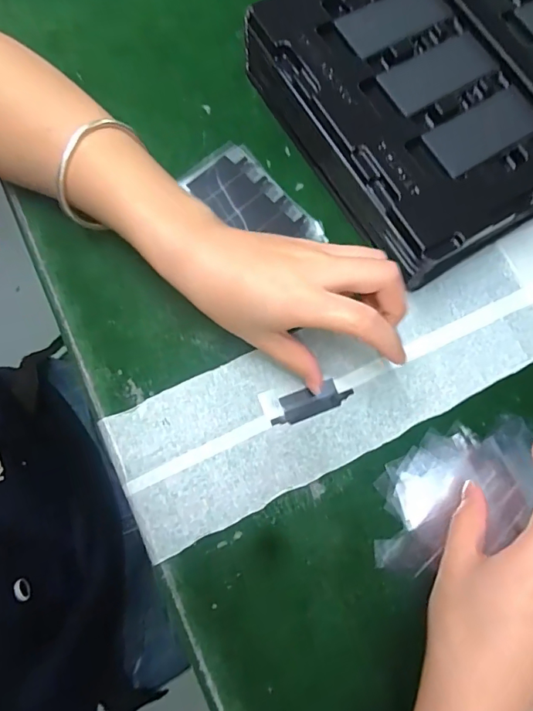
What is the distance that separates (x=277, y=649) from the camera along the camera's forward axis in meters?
0.267

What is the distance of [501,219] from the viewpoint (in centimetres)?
26.5

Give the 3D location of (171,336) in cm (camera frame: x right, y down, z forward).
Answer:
(-6.2, -1.4, 30.7)

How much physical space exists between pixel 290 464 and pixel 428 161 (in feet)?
0.689

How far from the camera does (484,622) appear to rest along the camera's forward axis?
203 millimetres

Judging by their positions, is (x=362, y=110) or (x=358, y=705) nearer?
(x=358, y=705)

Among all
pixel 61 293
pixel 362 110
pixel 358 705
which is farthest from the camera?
pixel 61 293

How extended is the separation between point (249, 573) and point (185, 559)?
3.9 centimetres

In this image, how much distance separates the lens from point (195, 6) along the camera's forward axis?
1.427 ft

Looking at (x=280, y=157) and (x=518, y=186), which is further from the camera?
(x=280, y=157)

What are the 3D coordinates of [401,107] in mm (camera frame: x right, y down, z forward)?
(89, -163, 284)

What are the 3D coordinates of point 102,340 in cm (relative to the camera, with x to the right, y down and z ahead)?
(-10.7, -1.1, 30.6)

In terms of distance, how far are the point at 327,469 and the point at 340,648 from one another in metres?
0.099

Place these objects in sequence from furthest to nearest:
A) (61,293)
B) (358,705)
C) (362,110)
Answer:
(61,293)
(362,110)
(358,705)

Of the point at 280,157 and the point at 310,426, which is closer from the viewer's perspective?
the point at 310,426

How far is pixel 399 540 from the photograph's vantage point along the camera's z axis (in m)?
0.277

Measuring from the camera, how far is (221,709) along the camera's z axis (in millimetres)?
262

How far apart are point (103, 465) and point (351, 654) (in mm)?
278

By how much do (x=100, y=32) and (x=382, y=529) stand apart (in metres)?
0.494

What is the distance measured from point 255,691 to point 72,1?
55.4 centimetres

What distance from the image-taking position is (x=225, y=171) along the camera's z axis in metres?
0.334

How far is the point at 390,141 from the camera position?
277 millimetres

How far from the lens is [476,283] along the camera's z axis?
1.015 ft
